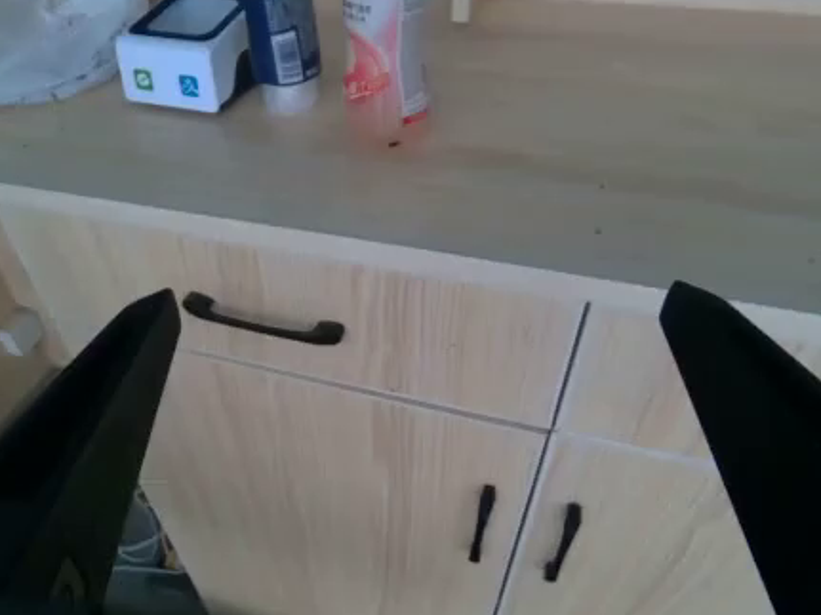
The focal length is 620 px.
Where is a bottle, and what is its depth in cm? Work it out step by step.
Position in the image: (387, 98)
Opposite edges: (346, 69), (423, 67)
Span in the image = sqrt((423 - 346)^2 + (69 - 67)^2) = 77 px
Real span: about 5.7 cm
Depth = focal length * real span / span in the image = 620 * 5.7 / 77 = 45.9 cm
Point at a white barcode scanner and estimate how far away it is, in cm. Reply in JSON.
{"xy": [183, 48], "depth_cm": 48.2}
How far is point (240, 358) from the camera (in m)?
0.502
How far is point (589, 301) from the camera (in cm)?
37.9
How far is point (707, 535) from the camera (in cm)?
54.4
